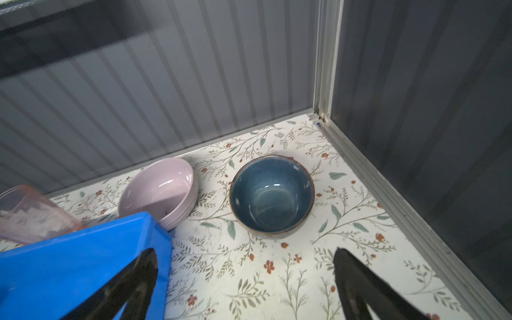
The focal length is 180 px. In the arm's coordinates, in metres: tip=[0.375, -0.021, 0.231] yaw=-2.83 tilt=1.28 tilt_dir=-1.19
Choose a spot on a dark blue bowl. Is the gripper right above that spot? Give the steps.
Dark blue bowl: at (272, 195)
Going straight down, the gripper lands at: (279, 316)
Offset right in the image ≈ 0.011 m (as if seen from straight overhead; perspective puts the point's pixel left of the landing spot)
Offset up in the image ≈ 0.173 m
Image right, in the arm's axes = (cos(yaw), sin(yaw)) = (cos(-2.83), sin(-2.83)) = (-0.952, -0.307)
Image up, in the arm's axes = (-sin(yaw), cos(yaw)) = (0.307, -0.952)
Move = offset right × image right + offset up × image up = 0.011 × (-0.952, -0.307) + 0.173 × (0.307, -0.952) = (0.043, -0.168) m
Target = tip + move = (0.375, -0.021) + (0.043, -0.168) = (0.418, -0.189) m
Length of the move = √(0.043² + (-0.168)²) = 0.173 m
Lined up (within 0.02 m)? 0.173 ≥ 0.02, so no
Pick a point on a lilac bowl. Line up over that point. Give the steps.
Lilac bowl: at (159, 188)
Going straight down, the gripper lands at: (279, 316)
Offset right in the image ≈ -0.253 m
Offset up in the image ≈ 0.228 m
Image right, in the arm's axes = (cos(yaw), sin(yaw)) = (cos(-2.83), sin(-2.83)) = (-0.952, -0.307)
Image up, in the arm's axes = (-sin(yaw), cos(yaw)) = (0.307, -0.952)
Move = offset right × image right + offset up × image up = -0.253 × (-0.952, -0.307) + 0.228 × (0.307, -0.952) = (0.311, -0.139) m
Target = tip + move = (0.375, -0.021) + (0.311, -0.139) = (0.686, -0.160) m
Length of the move = √(0.311² + (-0.139)²) = 0.341 m
Lined up to begin with (within 0.02 m)? 0.341 ≥ 0.02, so no
